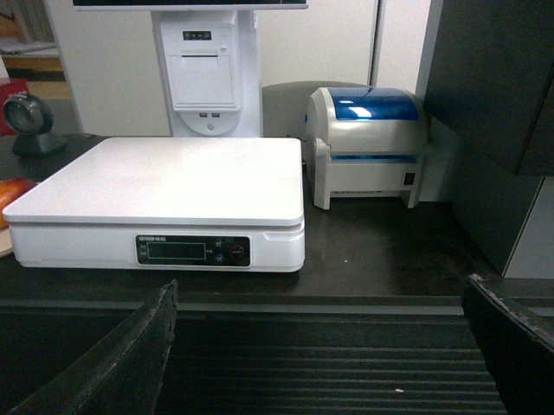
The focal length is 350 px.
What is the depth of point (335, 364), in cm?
45.3
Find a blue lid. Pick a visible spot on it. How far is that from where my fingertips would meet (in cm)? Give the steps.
Where the fingertips would meet: at (314, 294), depth: about 10.1 cm
Blue lid: at (357, 104), depth: about 52.7 cm
Ahead = object depth - fingertip depth = 52.7 - 10.1 = 42.6 cm
Right of the fingertips: about 10.2 cm
Down from the fingertips: about -19.1 cm
Straight-line distance = sqrt(ahead^2 + right^2 + down^2) = sqrt(42.6^2 + 10.2^2 + (-19.1)^2) = 47.8 cm
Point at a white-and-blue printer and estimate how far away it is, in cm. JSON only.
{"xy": [366, 131], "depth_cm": 51.1}
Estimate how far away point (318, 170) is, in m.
0.549
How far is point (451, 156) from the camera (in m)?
0.538
